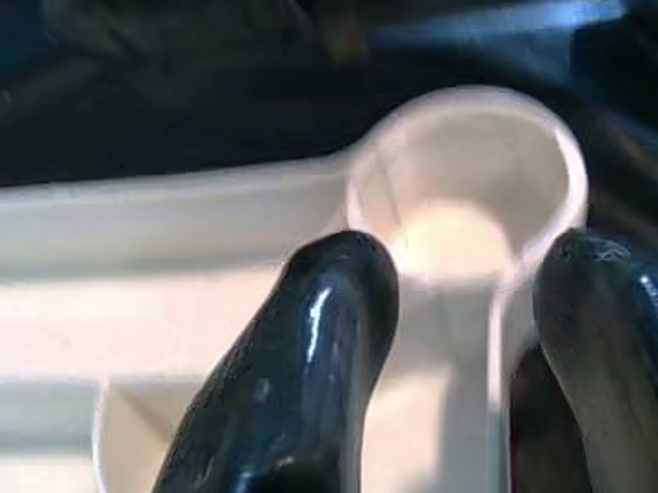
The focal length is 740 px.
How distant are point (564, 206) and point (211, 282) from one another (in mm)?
87

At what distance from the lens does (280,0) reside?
15.5 cm

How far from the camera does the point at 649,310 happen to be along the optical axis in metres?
0.069

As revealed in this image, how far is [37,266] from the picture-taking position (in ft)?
0.666

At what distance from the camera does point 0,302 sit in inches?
7.98

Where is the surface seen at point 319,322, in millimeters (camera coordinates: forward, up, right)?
(75, -7, -1)

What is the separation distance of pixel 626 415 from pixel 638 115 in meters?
0.139

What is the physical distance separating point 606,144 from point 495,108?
0.043 meters

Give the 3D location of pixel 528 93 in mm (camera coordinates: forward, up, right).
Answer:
(193, 41, 54)

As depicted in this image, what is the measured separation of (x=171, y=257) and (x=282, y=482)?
0.445ft

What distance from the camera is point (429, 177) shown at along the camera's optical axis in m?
0.169

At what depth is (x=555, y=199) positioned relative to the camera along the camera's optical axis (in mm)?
158

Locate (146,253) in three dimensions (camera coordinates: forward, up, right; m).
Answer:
(0.193, -0.001, -0.046)

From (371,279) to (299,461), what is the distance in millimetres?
31

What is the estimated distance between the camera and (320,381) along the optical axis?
0.228 feet

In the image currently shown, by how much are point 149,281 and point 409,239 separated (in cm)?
6.7

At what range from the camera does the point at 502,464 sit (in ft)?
0.411

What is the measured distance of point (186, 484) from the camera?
2.52 inches
